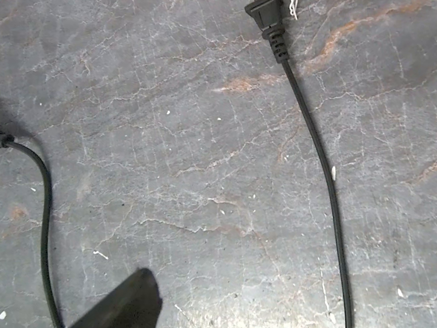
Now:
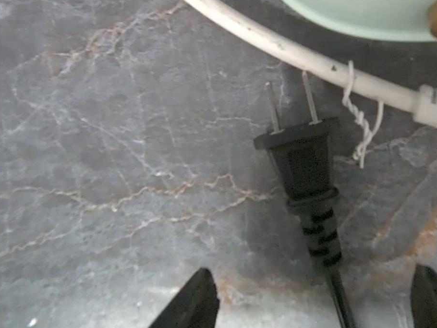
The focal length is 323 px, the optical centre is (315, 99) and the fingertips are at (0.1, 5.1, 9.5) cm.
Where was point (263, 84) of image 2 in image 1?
out of view
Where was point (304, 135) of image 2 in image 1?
[261, 2]
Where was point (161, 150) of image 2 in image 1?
[212, 31]
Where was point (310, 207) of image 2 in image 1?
[270, 33]
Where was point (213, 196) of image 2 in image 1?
[235, 46]
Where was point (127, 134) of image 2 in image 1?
[198, 27]
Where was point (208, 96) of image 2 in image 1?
[229, 4]
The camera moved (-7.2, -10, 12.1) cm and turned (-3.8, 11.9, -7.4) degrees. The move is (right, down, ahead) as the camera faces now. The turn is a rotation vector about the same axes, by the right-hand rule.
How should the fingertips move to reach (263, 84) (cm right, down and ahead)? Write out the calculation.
Same point in image 1: out of view, so can't triangulate
Estimated depth ≈ 11.7 cm
Right of the camera = (x − centre x) × depth ÷ focal length = (263 − 315) × 11.7 ÷ 323 = -1.9 cm
Down from the camera = (y − centre y) × depth ÷ focal length = (84 − 99) × 11.7 ÷ 323 = -0.5 cm
From the fingertips = (right, down, depth) − fingertips = (-1.9, -0.5, 11.7) − (0.1, 5.1, 9.5) = (-2.0, -5.6, 2.2) cm
Would the fingertips close on that exact spot? no
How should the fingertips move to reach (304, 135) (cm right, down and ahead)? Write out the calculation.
Same point in image 1: (261, 2)
Lens distortion: small, but non-square pixels can throw off triangulation
Estimated depth ≈ 9.9 cm
Right of the camera = (x − centre x) × depth ÷ focal length = (304 − 315) × 9.9 ÷ 323 = -0.3 cm
Down from the camera = (y − centre y) × depth ÷ focal length = (135 − 99) × 9.9 ÷ 323 = 1.1 cm
From the fingertips = (right, down, depth) − fingertips = (-0.3, 1.1, 9.9) − (0.1, 5.1, 9.5) = (-0.4, -4.0, 0.4) cm
Would the fingertips close on that exact spot? no
